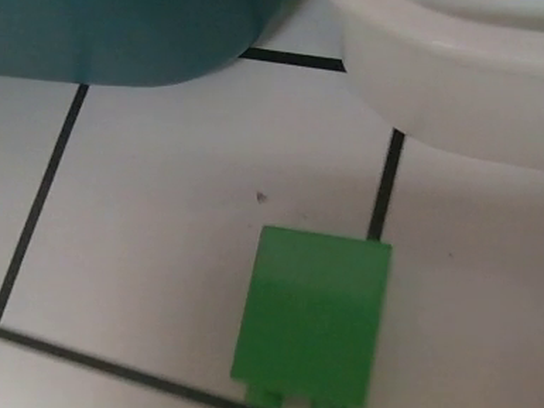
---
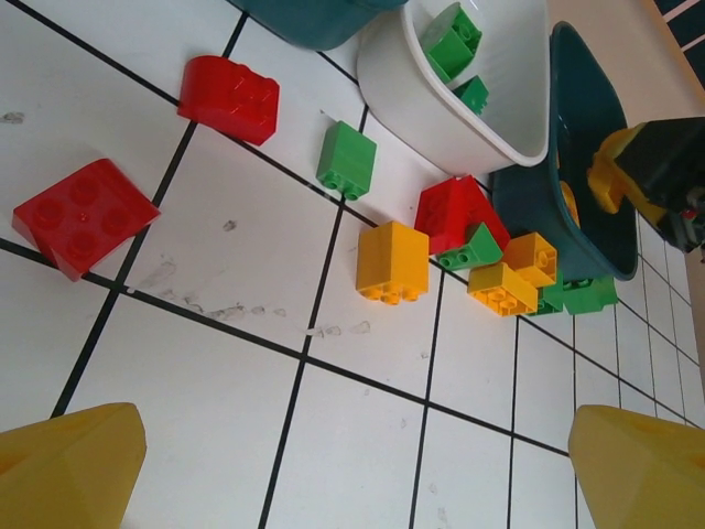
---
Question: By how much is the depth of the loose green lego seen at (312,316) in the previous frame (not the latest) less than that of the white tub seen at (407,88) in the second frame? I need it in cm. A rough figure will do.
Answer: 15cm.

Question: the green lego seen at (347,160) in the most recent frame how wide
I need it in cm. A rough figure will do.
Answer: 3cm.

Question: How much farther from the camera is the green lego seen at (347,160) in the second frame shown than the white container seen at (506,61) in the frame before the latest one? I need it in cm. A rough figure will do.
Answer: 19cm.

